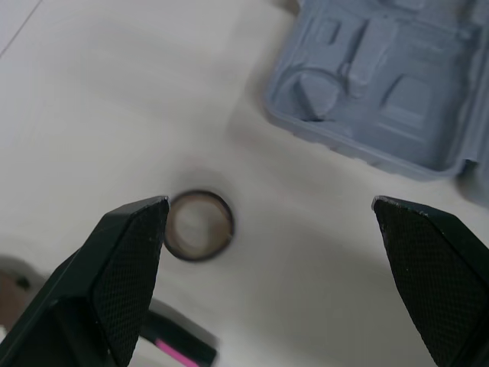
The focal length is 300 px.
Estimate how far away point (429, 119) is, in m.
0.18
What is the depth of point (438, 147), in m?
0.18
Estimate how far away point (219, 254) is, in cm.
17.6
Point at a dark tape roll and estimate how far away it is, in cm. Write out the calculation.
Pixel: (223, 233)
Edge pixels: (199, 190), (199, 261)
Apparent span = 261 - 190 = 71 px
Actual span ≈ 4.2 cm
Depth = focal length × actual span / apparent span = 300 × 4.2 / 71 = 17.7 cm
